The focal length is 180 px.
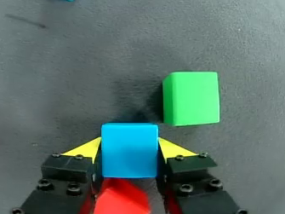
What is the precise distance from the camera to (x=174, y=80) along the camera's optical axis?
10.1 centimetres

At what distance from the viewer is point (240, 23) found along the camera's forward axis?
13.8cm

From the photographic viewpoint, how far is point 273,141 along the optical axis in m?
0.14

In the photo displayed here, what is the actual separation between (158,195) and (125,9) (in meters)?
0.15

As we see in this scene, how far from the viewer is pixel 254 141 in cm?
13.5

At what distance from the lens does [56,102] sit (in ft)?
0.40

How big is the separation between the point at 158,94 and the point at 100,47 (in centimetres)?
5.5

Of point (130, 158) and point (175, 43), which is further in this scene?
point (175, 43)

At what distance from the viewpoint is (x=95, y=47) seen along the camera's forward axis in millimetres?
125

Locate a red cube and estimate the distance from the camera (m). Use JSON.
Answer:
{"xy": [119, 207], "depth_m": 0.094}

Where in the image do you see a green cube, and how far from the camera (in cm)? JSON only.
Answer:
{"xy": [190, 98], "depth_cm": 10.1}

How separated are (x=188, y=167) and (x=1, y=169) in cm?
14.7

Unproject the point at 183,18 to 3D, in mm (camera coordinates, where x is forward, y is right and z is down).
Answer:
(133, 35, -72)

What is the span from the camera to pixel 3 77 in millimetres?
117

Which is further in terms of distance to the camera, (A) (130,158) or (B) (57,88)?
(B) (57,88)

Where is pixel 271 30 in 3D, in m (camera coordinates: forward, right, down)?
(0.142, 0.141, -0.072)

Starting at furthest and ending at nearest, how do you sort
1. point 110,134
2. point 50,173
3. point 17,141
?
point 17,141 → point 110,134 → point 50,173

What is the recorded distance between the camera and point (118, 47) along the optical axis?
0.13m

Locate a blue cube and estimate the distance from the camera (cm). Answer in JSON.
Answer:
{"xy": [129, 149], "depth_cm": 9.7}

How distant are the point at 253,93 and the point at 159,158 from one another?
0.334 ft
